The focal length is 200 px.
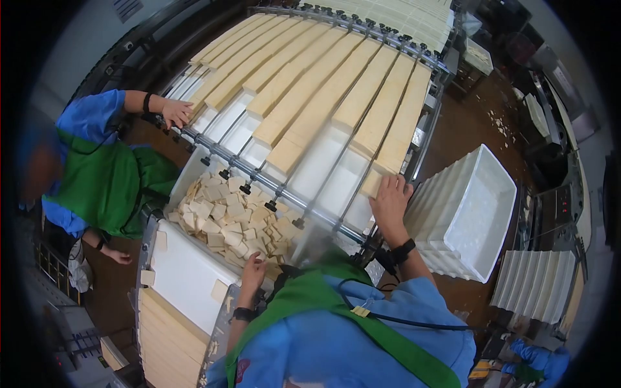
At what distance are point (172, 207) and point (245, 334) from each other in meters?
0.762

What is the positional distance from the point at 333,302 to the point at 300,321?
0.059 m

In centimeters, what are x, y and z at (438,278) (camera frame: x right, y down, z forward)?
(134.3, 86.1, 178.8)

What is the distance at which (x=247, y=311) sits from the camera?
17.66 inches

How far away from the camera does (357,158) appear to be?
2.015 ft

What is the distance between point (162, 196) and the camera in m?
0.730

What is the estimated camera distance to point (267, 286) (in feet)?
2.375

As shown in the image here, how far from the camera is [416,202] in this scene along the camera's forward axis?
140.1cm

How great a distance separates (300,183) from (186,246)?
1.555ft

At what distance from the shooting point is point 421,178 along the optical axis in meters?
1.672

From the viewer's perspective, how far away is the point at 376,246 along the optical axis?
512 mm

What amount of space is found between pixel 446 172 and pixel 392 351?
1372 millimetres

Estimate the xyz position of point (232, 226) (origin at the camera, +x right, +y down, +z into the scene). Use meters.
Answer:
(-0.364, 0.110, 0.799)

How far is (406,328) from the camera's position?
0.189m

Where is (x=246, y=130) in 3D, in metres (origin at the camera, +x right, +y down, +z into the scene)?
(-0.247, -0.247, 0.636)

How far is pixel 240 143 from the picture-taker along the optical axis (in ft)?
2.045

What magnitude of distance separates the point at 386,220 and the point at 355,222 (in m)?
0.126

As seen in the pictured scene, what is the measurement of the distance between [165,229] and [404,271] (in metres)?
0.808
